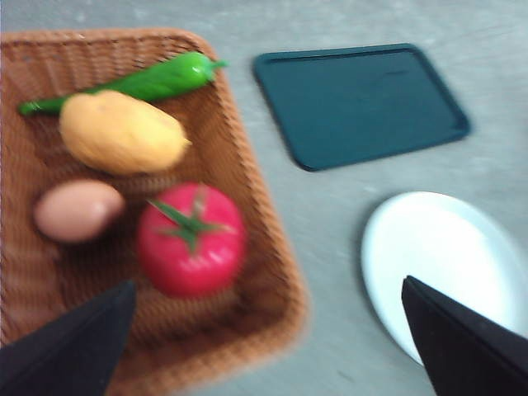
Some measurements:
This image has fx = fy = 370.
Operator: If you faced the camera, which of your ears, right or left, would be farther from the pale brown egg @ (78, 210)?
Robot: left
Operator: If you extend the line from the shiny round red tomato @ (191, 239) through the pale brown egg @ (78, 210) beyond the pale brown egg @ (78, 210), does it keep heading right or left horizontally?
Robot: left
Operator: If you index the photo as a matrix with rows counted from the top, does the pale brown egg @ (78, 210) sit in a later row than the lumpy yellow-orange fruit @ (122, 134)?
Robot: yes
